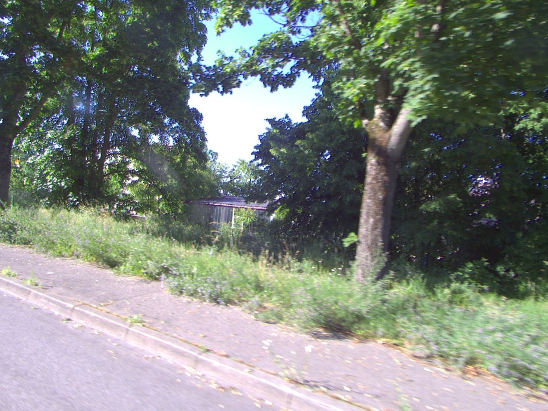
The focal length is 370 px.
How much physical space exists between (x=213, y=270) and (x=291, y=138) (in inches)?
399

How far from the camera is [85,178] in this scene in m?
15.1

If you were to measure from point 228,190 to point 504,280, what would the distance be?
125ft

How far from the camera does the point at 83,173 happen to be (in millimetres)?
15176

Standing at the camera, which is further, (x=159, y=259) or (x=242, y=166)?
(x=242, y=166)

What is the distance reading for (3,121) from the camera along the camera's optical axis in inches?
446

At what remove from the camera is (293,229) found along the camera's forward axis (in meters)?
15.3

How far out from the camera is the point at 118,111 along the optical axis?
16.6 metres

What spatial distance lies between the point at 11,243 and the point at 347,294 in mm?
7423

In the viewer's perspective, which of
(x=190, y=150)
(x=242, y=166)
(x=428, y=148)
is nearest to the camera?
(x=428, y=148)

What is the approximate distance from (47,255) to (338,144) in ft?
30.4

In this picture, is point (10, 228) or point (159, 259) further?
point (10, 228)

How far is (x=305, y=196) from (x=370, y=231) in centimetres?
876

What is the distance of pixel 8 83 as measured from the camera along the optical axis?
8890 millimetres

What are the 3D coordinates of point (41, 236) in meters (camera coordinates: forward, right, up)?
(7.80, -5.10, -0.65)

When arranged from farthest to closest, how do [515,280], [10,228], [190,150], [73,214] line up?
1. [190,150]
2. [73,214]
3. [515,280]
4. [10,228]

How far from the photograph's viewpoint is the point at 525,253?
10.6 meters

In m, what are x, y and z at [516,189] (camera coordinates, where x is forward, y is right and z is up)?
(9.98, 6.09, 0.39)

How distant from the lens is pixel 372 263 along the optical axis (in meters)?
5.96

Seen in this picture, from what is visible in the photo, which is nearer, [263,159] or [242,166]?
[263,159]

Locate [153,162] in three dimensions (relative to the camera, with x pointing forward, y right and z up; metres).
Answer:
(17.21, -5.67, 1.93)

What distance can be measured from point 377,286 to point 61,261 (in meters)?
5.85

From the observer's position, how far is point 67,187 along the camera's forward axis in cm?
1513
